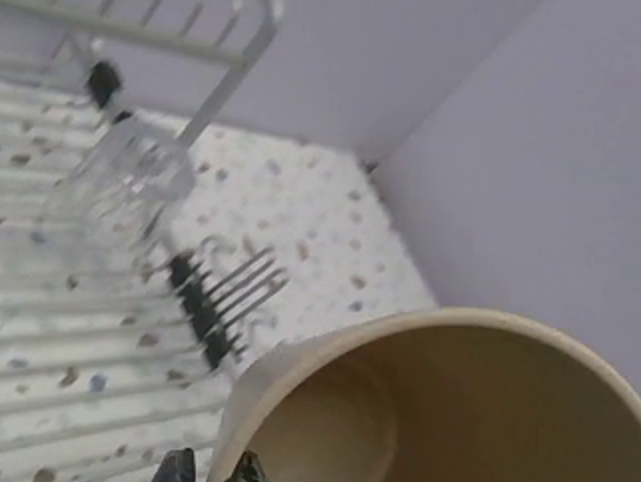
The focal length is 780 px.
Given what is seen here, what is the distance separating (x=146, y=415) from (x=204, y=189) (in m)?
0.280

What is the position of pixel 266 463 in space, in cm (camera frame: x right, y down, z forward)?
(-1.5, 6.2, 21.3)

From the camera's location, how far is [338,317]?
30.49 inches

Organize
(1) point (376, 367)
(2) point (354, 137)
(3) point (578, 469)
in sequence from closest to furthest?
1. (3) point (578, 469)
2. (1) point (376, 367)
3. (2) point (354, 137)

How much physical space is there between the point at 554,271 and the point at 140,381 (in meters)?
0.511

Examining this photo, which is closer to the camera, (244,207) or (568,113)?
(244,207)

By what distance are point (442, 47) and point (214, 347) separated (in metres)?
0.516

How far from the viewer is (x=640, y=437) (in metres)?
0.137

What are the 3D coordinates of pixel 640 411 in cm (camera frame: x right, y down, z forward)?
(5.5, 2.9, 13.5)

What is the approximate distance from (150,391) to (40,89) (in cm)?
30.7

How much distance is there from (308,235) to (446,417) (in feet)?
2.105

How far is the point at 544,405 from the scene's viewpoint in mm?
156

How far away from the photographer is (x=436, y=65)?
941 mm

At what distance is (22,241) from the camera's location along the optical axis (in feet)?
1.880

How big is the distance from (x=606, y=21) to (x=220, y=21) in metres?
0.416

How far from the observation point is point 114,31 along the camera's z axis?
17.56 inches

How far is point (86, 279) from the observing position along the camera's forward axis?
1.937ft

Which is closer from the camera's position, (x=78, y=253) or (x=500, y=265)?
(x=78, y=253)

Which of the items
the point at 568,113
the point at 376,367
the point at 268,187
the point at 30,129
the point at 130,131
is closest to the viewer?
the point at 376,367

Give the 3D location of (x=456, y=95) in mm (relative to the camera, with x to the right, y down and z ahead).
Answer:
(164, -175, 994)

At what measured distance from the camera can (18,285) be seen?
0.544m

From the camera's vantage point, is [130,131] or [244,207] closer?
[130,131]

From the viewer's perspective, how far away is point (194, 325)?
555 millimetres
